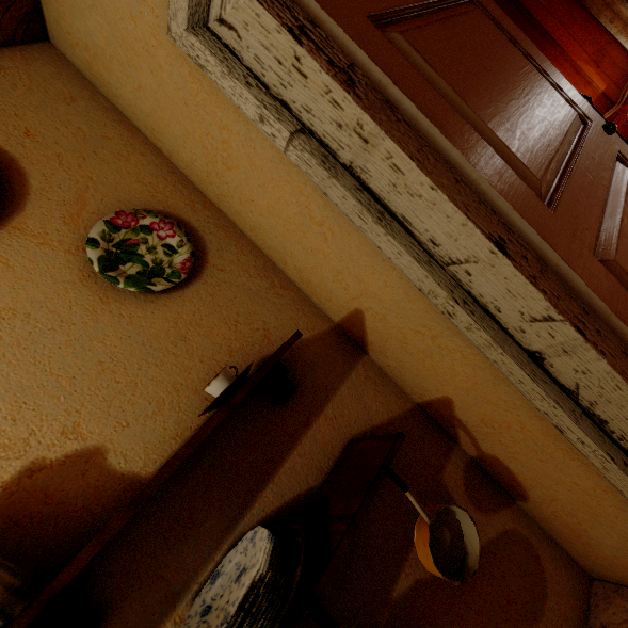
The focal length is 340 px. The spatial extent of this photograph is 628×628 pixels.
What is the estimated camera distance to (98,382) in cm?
93

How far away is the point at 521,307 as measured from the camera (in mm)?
801

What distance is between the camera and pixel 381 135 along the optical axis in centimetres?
75

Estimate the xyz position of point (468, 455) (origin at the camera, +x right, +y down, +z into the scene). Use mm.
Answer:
(609, 556, 1316)

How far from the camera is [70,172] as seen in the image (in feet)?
3.69

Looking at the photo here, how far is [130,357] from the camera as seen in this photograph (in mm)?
984

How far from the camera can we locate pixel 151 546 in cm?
84

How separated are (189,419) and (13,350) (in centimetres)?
46

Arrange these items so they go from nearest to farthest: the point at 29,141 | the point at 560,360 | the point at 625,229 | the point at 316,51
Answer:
the point at 316,51
the point at 560,360
the point at 625,229
the point at 29,141

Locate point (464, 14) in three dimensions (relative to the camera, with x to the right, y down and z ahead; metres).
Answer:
(0.52, -1.04, 1.17)

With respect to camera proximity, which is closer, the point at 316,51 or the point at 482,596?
the point at 316,51

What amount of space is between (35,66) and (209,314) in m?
1.06

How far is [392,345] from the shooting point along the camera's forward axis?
1.18m

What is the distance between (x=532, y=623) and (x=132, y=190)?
203 cm

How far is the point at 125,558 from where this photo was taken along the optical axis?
82cm

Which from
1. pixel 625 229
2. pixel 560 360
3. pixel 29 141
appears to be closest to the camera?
pixel 560 360

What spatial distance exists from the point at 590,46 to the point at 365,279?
425cm

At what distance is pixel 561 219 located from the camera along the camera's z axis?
0.87m

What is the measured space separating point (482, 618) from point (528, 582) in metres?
0.26

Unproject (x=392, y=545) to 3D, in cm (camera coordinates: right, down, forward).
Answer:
(25, 73, 107)

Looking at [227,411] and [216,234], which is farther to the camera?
[216,234]

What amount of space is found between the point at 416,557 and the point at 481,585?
0.28 m
